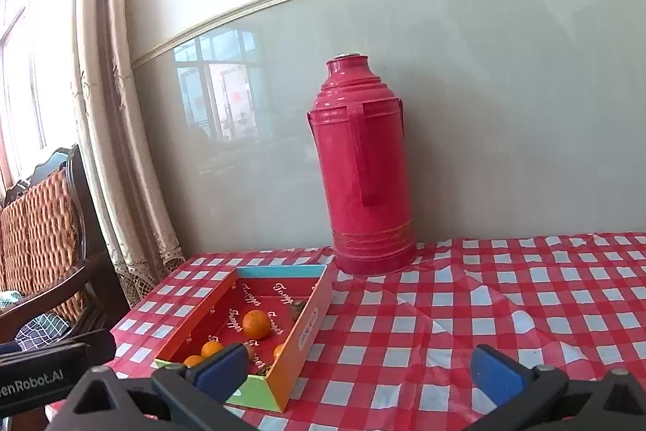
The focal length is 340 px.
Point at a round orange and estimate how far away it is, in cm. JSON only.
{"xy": [255, 324], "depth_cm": 43.5}
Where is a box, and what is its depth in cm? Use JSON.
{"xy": [270, 290], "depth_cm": 54.1}
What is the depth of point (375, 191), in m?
0.50
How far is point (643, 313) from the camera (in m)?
0.35
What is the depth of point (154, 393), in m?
0.07
